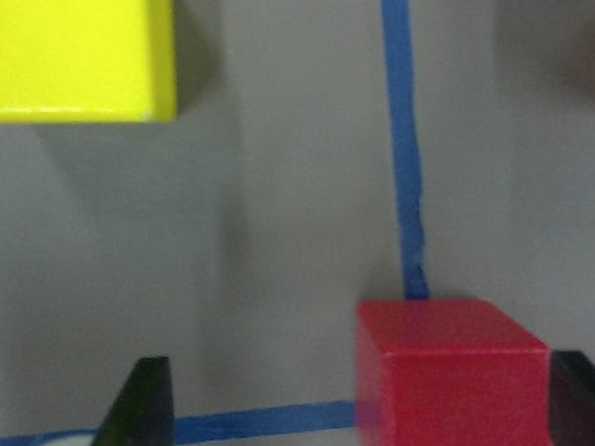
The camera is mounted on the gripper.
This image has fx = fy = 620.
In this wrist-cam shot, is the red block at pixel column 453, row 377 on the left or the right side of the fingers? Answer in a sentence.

The red block at pixel column 453, row 377 is positioned to the gripper's right.

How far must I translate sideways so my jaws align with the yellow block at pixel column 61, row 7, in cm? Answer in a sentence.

The left/right gap between the gripper fingers and the yellow block at pixel column 61, row 7 measures 7.4cm to the left.

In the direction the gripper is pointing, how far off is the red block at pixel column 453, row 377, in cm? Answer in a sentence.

The fingertips would draw level with the red block at pixel column 453, row 377 after a forward move of 1.2cm.

